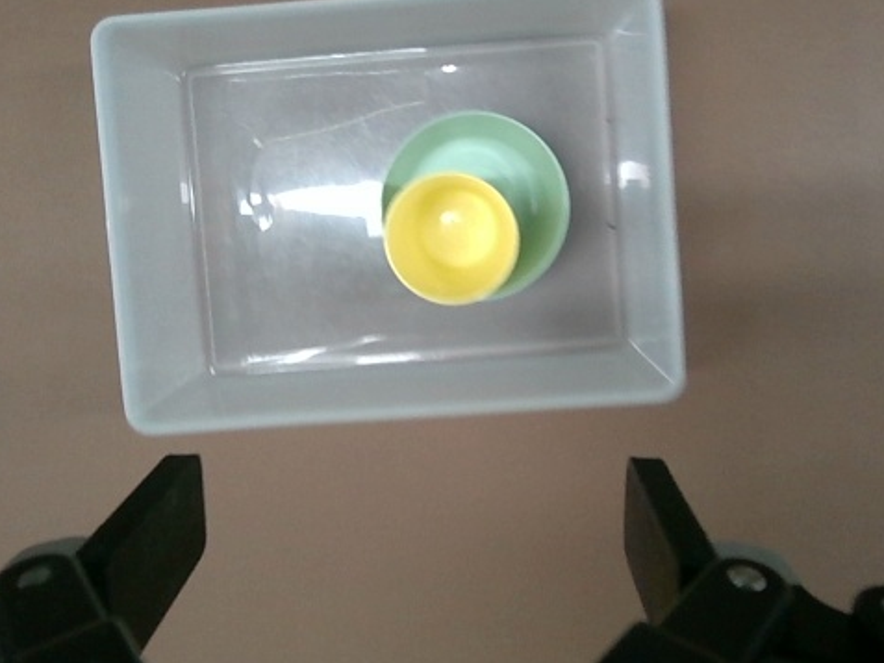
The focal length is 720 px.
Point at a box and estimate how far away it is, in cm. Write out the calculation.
Pixel: (141, 225)
Opposite edges: (108, 234), (673, 184)
Apparent span = √((673 − 108)² + (234 − 184)²) = 567 px
Real span ≈ 32.6 cm
Depth = focal length × real span / apparent span = 720 × 32.6 / 567 = 41.4 cm
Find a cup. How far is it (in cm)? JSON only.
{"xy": [449, 239], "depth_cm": 41.3}
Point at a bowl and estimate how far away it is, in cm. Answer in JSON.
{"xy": [542, 184], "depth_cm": 47.2}
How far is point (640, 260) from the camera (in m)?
0.459
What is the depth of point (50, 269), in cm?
50.8
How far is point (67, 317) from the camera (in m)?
0.509
